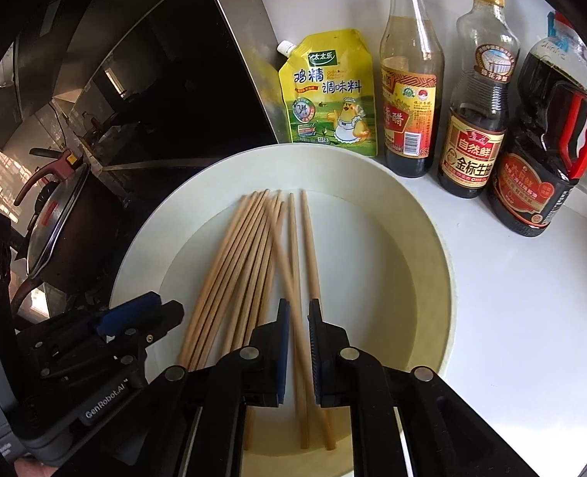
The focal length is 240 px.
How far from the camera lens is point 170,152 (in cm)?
42.9

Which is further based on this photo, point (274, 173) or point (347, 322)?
point (274, 173)

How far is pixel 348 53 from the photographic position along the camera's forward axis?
0.702 feet

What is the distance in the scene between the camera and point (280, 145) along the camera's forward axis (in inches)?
8.72

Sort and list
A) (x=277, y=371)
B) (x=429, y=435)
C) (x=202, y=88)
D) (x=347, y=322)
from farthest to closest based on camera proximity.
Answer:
1. (x=202, y=88)
2. (x=347, y=322)
3. (x=277, y=371)
4. (x=429, y=435)

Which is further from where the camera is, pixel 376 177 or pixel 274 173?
pixel 274 173

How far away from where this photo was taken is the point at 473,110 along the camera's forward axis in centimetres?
14.7

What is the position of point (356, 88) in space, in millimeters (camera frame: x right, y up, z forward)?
(74, 183, 240)

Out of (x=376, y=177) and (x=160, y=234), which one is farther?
(x=160, y=234)

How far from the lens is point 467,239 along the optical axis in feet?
0.660

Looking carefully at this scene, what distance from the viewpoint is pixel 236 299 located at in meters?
0.202

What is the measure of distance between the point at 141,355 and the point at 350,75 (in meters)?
0.326

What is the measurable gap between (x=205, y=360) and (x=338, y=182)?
207 millimetres

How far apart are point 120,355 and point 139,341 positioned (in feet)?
0.050

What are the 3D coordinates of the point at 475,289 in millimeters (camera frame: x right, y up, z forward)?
(173, -45, 173)

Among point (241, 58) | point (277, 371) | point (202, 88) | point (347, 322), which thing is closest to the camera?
point (277, 371)

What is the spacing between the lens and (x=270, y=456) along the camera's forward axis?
122 mm

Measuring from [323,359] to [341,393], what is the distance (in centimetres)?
1.6

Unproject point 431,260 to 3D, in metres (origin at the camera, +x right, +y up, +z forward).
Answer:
(0.092, -0.014, 0.139)

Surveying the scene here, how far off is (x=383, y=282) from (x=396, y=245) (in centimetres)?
3.6

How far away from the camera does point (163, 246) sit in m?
0.244

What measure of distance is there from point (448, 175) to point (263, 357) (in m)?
0.263

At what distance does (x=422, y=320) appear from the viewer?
0.476ft
